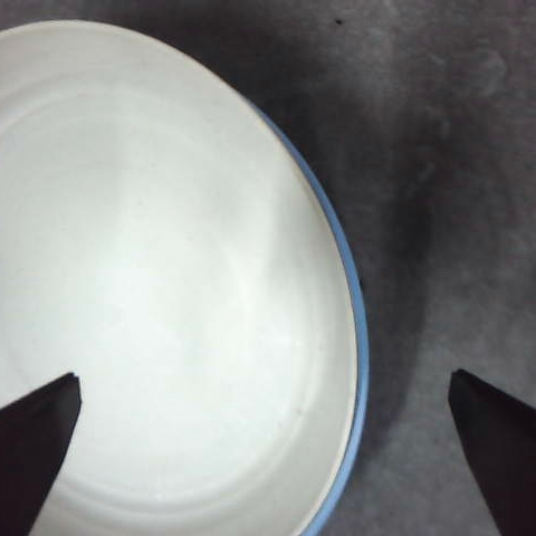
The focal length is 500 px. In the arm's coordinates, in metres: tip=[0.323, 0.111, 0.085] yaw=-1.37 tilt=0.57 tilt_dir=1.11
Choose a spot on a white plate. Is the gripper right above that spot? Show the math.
White plate: at (111, 223)
Going straight down, the gripper lands at: (328, 354)
Offset right in the image: about -0.094 m
Offset up in the image: about 0.044 m
Image right, in the arm's axes = (cos(yaw), sin(yaw)) = (cos(-1.37), sin(-1.37)) = (0.199, -0.980)
Image up, in the arm's axes = (-sin(yaw), cos(yaw)) = (0.980, 0.199)
Move = offset right * image right + offset up * image up = -0.094 * (0.199, -0.980) + 0.044 * (0.980, 0.199) = (0.024, 0.101) m
New position = tip + move = (0.323, 0.111) + (0.024, 0.101) = (0.347, 0.212) m
Distance to move = sqrt(0.024^2 + 0.101^2) = 0.104 m
Lined up (within 0.02 m)? 0.104 >= 0.02, so no
